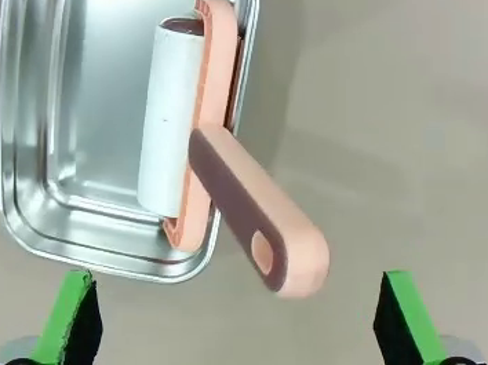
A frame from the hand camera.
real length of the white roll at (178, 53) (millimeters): 103
